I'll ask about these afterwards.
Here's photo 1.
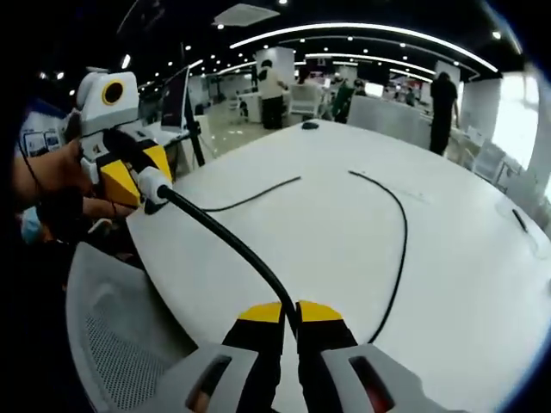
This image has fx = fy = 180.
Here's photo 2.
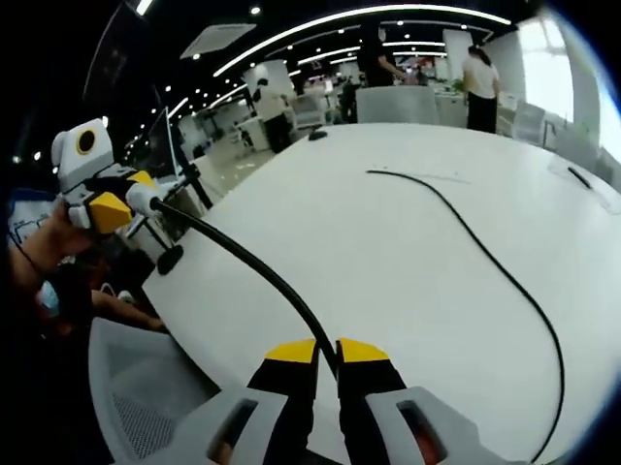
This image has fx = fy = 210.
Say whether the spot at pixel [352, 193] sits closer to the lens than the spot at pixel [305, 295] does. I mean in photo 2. no
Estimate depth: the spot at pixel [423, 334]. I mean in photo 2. I'd estimate 8.0 in.
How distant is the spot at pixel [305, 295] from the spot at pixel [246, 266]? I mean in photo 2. ~5.5 in
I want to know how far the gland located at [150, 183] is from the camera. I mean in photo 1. Roughly 3.7 in.
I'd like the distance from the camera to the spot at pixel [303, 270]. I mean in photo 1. Estimated at 11.5 in.
